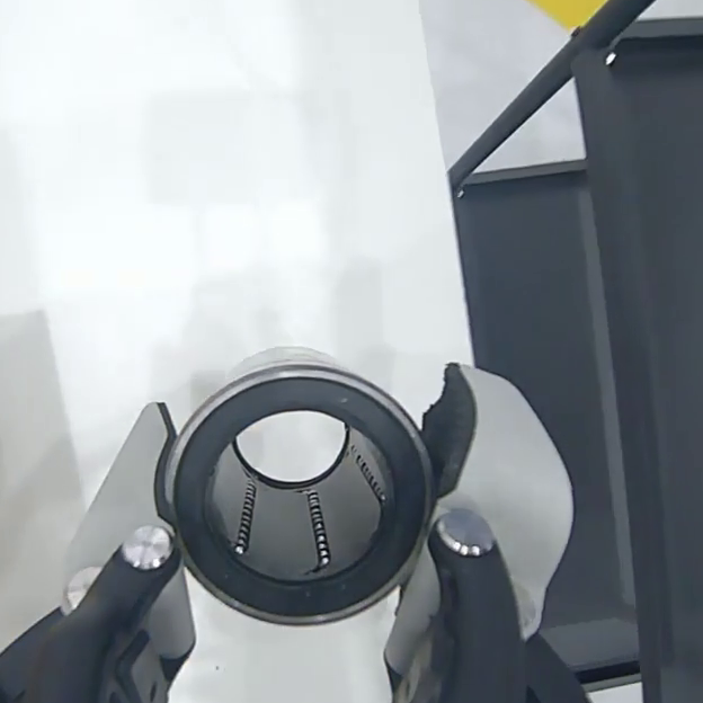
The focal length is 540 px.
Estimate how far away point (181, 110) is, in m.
0.211
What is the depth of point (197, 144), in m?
0.213
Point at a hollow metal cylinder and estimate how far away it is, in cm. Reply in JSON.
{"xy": [310, 578], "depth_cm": 11.3}
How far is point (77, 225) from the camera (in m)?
0.214
